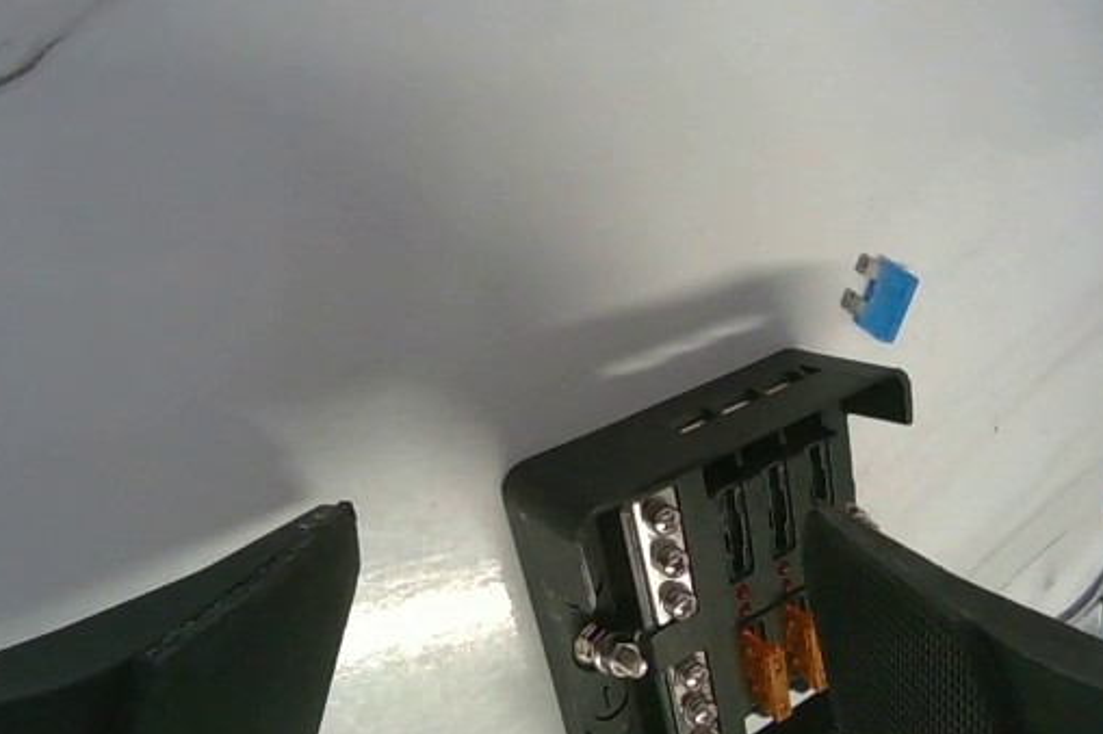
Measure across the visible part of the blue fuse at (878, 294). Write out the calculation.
True size ≈ 1.9 cm
Opposite edges: (864, 329), (892, 263)
Size in pixels = √((892 - 864)² + (329 - 263)²) = 72 px
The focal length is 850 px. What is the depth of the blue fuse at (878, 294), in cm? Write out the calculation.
Distance from the camera = focal length · true size / size in pixels = 850 · 1.9 / 72 = 22.4 cm
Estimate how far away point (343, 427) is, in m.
0.159
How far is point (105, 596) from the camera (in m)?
0.145
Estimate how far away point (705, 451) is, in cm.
16.9
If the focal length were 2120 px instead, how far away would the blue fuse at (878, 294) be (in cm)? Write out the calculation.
Distance from the camera = focal length · true size / size in pixels = 2120 · 1.9 / 72 = 55.9 cm
